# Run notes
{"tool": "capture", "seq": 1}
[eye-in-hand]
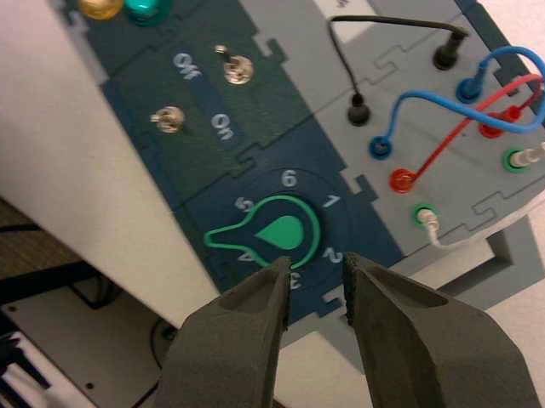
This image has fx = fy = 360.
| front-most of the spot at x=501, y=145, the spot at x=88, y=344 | The spot at x=501, y=145 |
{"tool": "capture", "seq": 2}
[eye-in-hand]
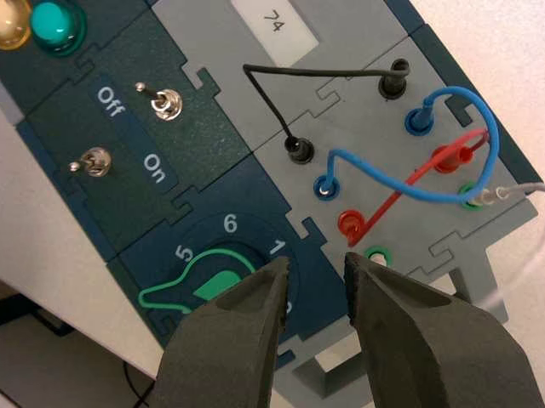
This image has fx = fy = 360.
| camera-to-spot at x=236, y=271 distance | 179 mm |
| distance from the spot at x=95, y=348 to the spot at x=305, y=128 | 546 mm |
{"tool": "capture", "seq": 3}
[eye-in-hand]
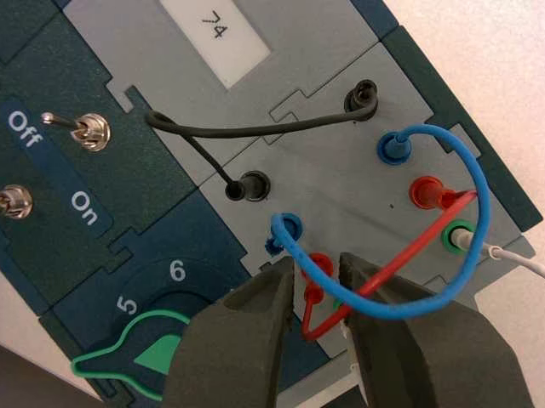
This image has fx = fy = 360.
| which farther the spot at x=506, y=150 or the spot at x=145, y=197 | The spot at x=506, y=150 |
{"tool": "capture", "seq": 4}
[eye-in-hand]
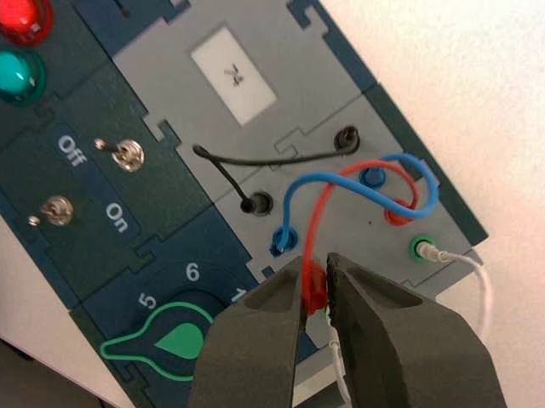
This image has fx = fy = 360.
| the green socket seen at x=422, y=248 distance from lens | 179 mm |
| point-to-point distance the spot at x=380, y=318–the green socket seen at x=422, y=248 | 111 mm |
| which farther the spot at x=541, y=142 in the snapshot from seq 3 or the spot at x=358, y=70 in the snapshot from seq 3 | The spot at x=541, y=142 in the snapshot from seq 3 |
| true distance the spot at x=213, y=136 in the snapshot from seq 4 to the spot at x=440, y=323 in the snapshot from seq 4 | 155 mm |
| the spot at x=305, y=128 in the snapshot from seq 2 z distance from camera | 189 mm |
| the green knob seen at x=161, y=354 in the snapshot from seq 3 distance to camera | 154 mm |
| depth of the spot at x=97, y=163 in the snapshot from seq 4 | 210 mm |
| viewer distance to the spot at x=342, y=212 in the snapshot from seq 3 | 155 mm |
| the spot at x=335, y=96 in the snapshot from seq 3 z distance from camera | 152 mm |
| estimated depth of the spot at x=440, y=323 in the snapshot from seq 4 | 77 mm |
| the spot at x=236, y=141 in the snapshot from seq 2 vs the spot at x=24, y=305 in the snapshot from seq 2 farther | The spot at x=24, y=305 in the snapshot from seq 2 |
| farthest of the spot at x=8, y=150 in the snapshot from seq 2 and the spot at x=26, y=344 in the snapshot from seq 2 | The spot at x=26, y=344 in the snapshot from seq 2 |
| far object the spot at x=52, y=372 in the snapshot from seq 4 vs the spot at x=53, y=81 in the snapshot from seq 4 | The spot at x=52, y=372 in the snapshot from seq 4 |
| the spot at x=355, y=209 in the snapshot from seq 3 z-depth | 154 mm |
